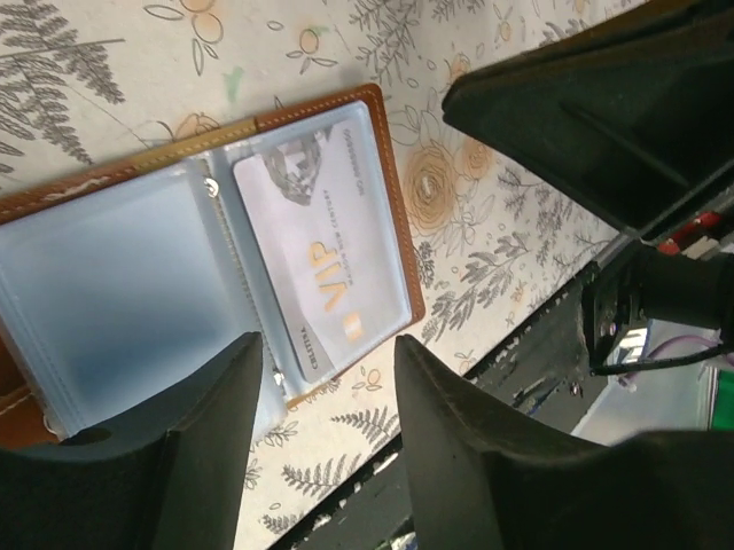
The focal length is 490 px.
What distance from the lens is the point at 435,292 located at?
247 mm

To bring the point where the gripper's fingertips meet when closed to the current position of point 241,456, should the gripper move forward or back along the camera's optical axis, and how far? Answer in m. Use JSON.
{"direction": "back", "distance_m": 0.036}

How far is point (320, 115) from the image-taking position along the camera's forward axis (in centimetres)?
17.2

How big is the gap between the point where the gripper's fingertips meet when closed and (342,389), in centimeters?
6.7

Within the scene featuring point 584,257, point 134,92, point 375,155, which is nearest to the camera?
point 134,92

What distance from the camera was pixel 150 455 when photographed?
2.40 inches

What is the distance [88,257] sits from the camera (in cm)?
11.9

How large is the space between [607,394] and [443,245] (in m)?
0.287

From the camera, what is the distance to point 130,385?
0.428 ft

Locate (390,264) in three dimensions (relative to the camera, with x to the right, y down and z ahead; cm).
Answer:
(0.9, -0.4, 20.5)

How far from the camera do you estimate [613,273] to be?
1.277 feet

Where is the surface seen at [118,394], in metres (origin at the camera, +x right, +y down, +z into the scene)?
(-0.067, 0.032, 0.128)

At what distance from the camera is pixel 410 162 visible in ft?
0.720

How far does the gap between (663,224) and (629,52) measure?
0.190 ft

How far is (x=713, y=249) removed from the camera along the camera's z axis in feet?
0.556

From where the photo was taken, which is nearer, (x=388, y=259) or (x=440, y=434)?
(x=440, y=434)

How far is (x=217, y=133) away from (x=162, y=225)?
36 millimetres

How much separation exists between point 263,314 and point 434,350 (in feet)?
0.370

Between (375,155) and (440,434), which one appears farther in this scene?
(375,155)

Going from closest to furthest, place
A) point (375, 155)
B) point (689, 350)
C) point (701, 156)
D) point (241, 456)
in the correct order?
point (241, 456) → point (701, 156) → point (375, 155) → point (689, 350)

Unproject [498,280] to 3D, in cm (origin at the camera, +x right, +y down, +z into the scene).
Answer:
(7.5, 0.3, 28.8)

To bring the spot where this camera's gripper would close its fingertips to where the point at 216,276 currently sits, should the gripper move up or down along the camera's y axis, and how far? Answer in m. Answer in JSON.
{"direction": "up", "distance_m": 0.020}

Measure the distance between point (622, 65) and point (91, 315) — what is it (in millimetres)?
163

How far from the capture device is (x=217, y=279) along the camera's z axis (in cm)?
15.1

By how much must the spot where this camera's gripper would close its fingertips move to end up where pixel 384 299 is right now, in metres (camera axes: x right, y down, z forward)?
(0.019, -0.010, 0.057)

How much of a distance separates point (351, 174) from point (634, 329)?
352 mm

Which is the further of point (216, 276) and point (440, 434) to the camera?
point (216, 276)
